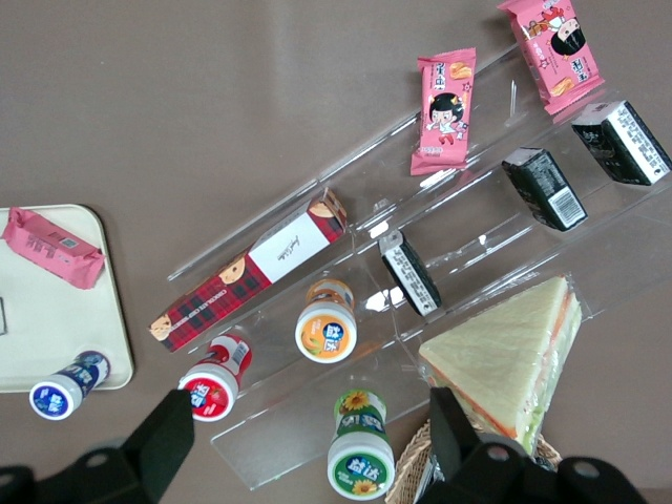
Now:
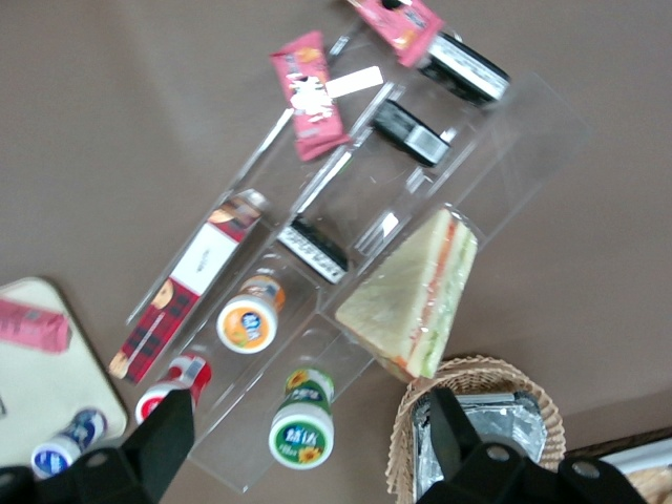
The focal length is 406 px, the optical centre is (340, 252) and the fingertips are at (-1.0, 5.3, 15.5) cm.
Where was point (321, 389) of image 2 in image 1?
[381, 417]
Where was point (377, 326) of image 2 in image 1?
[479, 382]
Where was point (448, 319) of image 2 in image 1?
[550, 395]
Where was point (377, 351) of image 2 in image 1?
[477, 409]
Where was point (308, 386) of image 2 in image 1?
[370, 413]
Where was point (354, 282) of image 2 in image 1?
[446, 321]
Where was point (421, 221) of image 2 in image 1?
[532, 280]
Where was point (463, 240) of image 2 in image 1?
[574, 313]
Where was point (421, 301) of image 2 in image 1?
[536, 372]
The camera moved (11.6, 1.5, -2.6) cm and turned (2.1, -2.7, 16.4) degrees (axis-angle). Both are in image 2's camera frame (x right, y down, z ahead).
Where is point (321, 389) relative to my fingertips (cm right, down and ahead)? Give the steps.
In image 1: (381, 417)
Lens distortion: small
With the camera's turn undone = (381, 417) rotated by (-2.1, 2.7, -16.4) degrees = (449, 414)
Parallax in x = 449 - 321 = 128 px
Pixels from centre = 449 - 340 = 109 px
Depth = (focal length × move right - pixels from centre × move ahead) / parallax = (406 × 11.6 - 109 × (-2.6)) / 128 = (4709.6 - (-283.4)) / 128 = 4993 / 128 = 39.0 cm
Right of the camera = (x - centre x) × depth / focal length = (321 - 340) × 39.0 / 406 = -1.8 cm
Down from the camera = (y - centre y) × depth / focal length = (389 - 252) × 39.0 / 406 = 13.2 cm
From the fingertips = (right, down, depth) - fingertips = (-1.8, 13.2, 39.0) - (-1.0, 5.3, 15.5) = (-0.8, 7.9, 23.5) cm
Is that point where the fingertips would close? no
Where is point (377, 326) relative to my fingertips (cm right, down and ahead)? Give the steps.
In image 1: (479, 382)
Lens distortion: small
With the camera's turn undone = (479, 382) rotated by (-2.1, 2.7, -16.4) degrees = (537, 352)
Parallax in x = 537 - 377 = 160 px
Pixels from centre = 537 - 340 = 197 px
Depth = (focal length × move right - pixels from centre × move ahead) / parallax = (406 × 11.6 - 197 × (-2.6)) / 160 = (4709.6 - (-512.2)) / 160 = 5221.8 / 160 = 32.6 cm
Right of the camera = (x - centre x) × depth / focal length = (377 - 340) × 32.6 / 406 = 3.0 cm
Down from the camera = (y - centre y) × depth / focal length = (326 - 252) × 32.6 / 406 = 5.9 cm
From the fingertips = (right, down, depth) - fingertips = (3.0, 5.9, 32.6) - (-1.0, 5.3, 15.5) = (4.0, 0.6, 17.1) cm
Is that point where the fingertips would close? no
